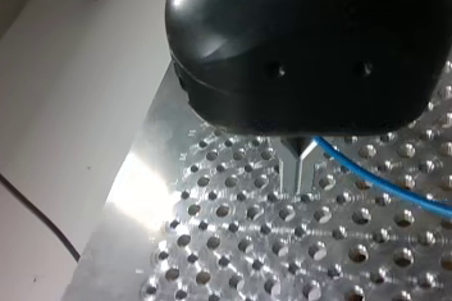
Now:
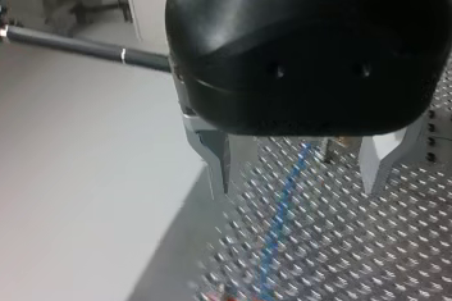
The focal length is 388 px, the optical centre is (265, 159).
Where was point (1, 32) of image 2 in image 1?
out of view
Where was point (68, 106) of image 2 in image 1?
[128, 47]
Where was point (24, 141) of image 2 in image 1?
[104, 89]
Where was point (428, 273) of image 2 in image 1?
out of view
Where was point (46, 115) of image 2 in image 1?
[113, 61]
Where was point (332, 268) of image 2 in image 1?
out of view
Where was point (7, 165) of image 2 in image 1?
[97, 113]
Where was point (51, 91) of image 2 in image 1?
[110, 40]
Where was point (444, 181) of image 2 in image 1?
out of view
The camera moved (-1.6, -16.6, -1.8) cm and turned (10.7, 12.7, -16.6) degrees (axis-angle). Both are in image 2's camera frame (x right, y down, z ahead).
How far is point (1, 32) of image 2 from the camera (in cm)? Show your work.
In image 1: out of view, so can't triangulate
Depth ≈ 73.3 cm
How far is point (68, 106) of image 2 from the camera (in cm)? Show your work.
In image 1: (128, 47)
Lens distortion: small
With the camera's turn undone = (128, 47) rotated by (-10.7, -12.7, 16.6) degrees = (63, 66)
Parallax in y = 66 - 106 = -40 px
Pixels from centre = 66 - 159 = -93 px
Depth = (focal length · move down - pixels from centre · move ahead) / parallax = (388 · (-16.6) - (-93) · (-1.8)) / (-40) = (-6440.8 - 167.4) / (-40) = -6608.2 / (-40) = 165.2 cm
